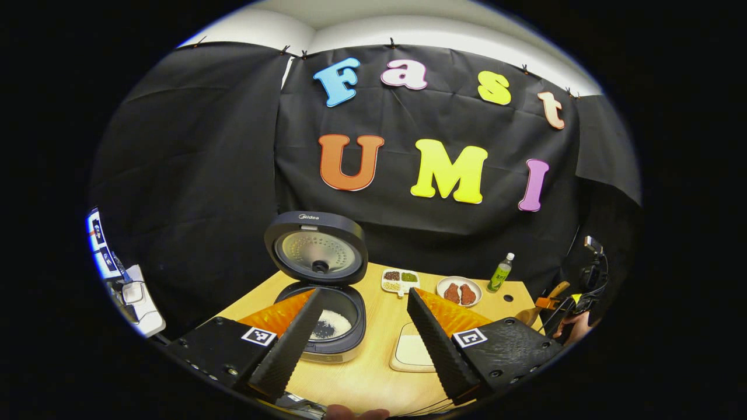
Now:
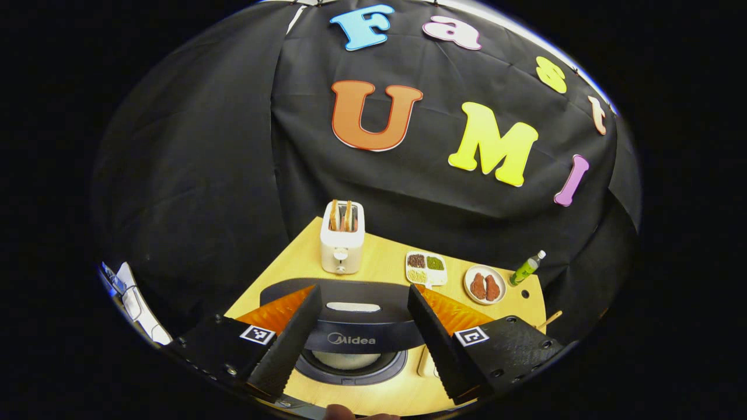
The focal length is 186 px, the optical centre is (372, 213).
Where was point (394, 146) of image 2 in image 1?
[366, 185]
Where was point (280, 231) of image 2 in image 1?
hidden
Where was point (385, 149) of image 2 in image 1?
[360, 188]
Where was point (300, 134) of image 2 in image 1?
[297, 179]
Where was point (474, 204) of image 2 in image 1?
[441, 225]
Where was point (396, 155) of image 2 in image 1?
[369, 192]
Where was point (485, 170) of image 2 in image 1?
[444, 194]
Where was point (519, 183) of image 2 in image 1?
[478, 200]
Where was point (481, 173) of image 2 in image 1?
[440, 198]
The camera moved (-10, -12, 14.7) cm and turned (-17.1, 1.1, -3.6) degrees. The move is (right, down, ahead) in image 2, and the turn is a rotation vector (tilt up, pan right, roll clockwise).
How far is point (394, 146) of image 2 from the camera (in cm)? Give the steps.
In image 1: (366, 185)
Lens distortion: too large to triangulate
Depth by eye: about 61.6 cm
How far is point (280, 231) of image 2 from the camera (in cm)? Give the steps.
In image 1: hidden, so can't triangulate
Depth by eye: about 88.6 cm
